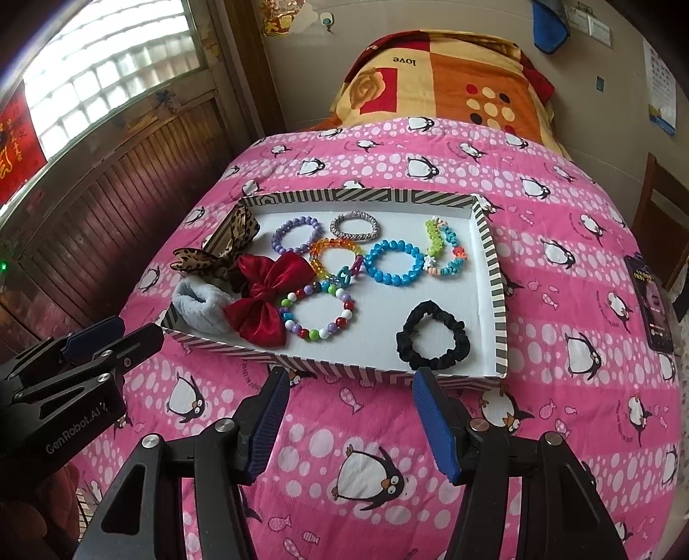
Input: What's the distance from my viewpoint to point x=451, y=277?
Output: ~259 mm
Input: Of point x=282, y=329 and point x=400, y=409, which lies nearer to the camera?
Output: Point x=400, y=409
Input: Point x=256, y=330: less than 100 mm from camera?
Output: No
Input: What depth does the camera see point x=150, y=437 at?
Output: ~62 mm
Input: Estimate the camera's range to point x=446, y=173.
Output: ~363 mm
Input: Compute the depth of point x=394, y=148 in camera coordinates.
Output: ~407 mm
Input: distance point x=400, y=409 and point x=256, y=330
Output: ~149 mm
